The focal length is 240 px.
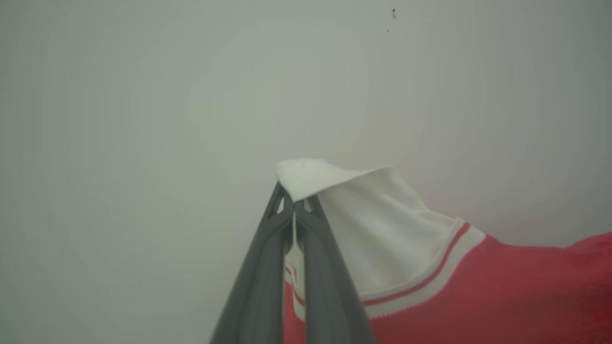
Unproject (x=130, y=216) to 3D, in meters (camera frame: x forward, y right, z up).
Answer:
(0.287, -0.217, -0.067)

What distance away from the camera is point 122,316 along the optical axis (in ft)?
1.018

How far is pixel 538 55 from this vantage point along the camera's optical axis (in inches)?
12.31

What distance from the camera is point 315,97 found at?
29.4 cm

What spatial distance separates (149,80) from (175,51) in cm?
4.8

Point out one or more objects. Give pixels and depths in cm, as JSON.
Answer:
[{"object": "plain pale wall", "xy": [143, 119], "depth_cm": 28.0}]

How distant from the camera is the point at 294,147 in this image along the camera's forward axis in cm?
28.6

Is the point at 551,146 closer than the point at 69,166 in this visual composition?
No

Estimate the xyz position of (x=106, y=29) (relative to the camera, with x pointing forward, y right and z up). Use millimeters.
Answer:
(276, -241, 162)

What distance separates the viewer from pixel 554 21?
1.008 feet

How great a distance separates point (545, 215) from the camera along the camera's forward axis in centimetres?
31.6

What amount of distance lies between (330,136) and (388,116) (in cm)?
8.0

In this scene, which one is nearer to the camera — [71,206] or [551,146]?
[71,206]

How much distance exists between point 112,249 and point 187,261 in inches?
3.87

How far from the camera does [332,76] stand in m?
0.297

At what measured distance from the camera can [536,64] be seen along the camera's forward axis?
0.313 m

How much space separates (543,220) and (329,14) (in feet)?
1.340
